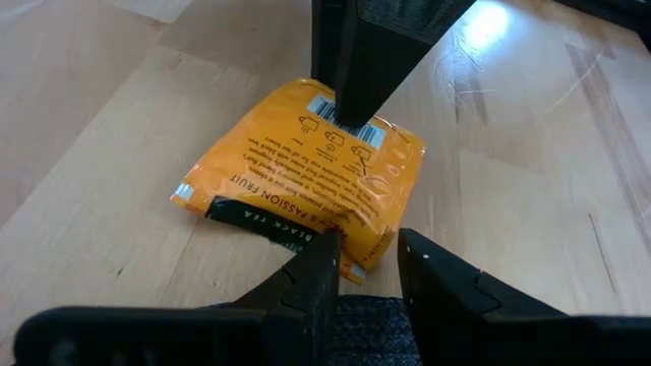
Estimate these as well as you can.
[request] How should the TCP move vertically in its camera image, up or down, to point straight at the orange tea sachet near x=295, y=174?
A) down
B) up
[reply] B)
[request] Tell me the along-axis distance from the gripper's tips to the orange tea sachet near x=295, y=174.
[reply] 1.0 centimeters
[request] If I wanted my jaws lined up with the orange tea sachet near x=295, y=174, how far would I slide sideways?
A) left: 2.1 centimeters
B) right: 2.1 centimeters
[reply] A)
